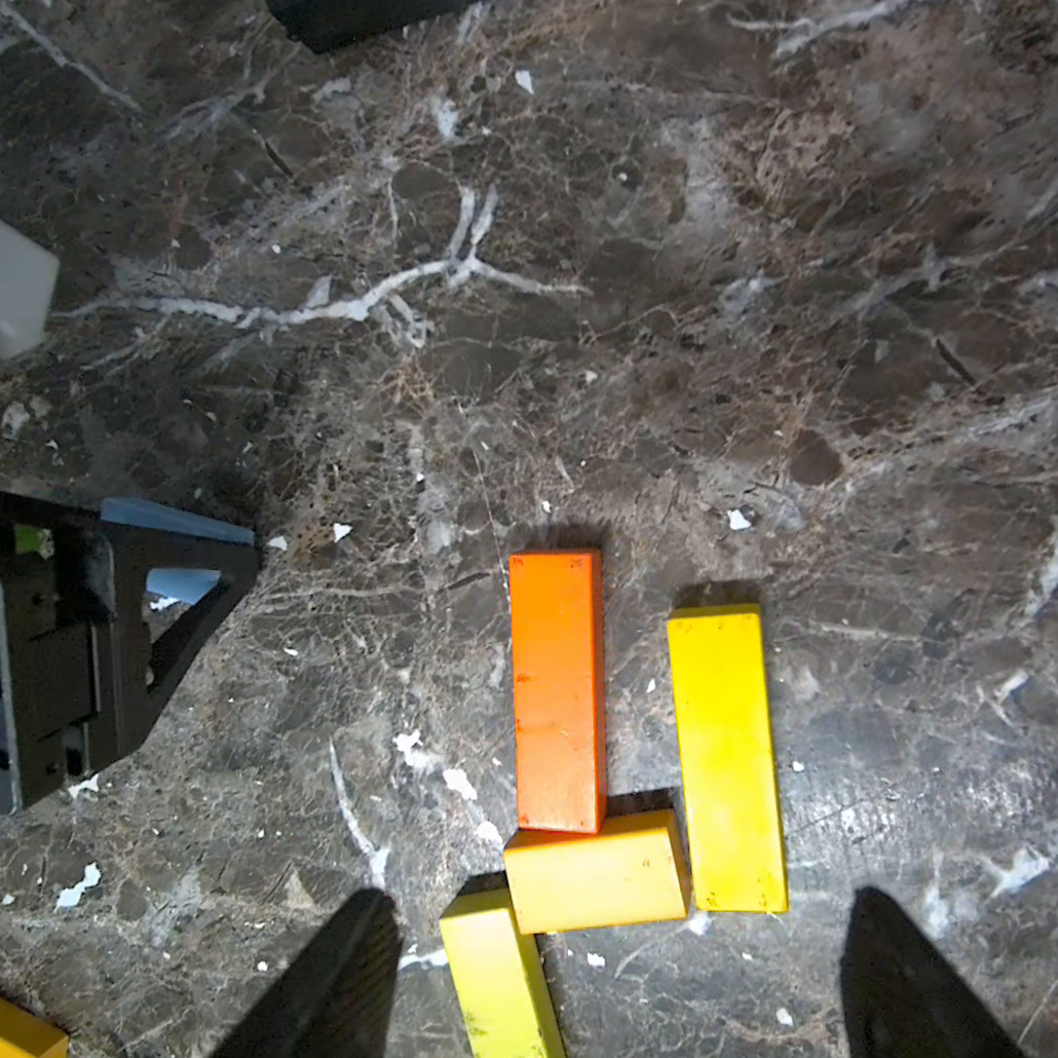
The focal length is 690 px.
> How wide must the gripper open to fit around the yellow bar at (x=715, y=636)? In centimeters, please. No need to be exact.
3 cm
